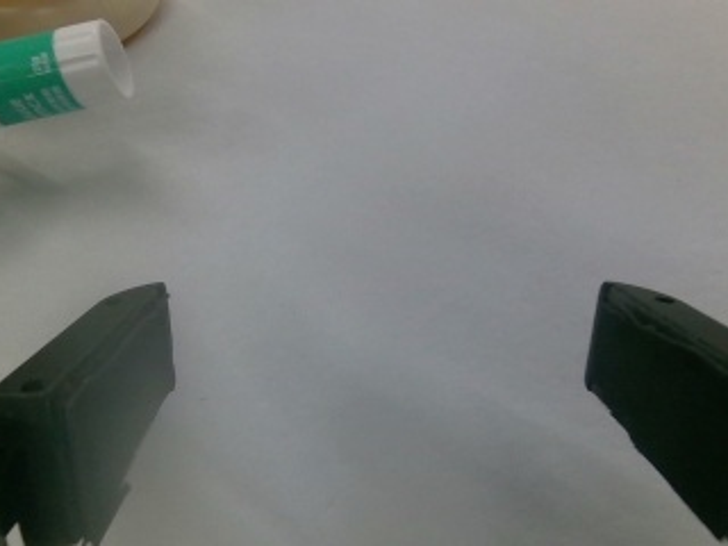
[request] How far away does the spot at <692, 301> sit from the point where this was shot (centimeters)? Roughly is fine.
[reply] 15
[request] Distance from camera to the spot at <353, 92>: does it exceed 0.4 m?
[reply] no
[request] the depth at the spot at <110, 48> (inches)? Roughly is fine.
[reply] 6
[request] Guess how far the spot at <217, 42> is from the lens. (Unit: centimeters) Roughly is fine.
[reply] 24
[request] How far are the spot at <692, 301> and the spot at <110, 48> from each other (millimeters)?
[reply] 198
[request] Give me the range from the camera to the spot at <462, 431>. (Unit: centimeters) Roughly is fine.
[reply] 13
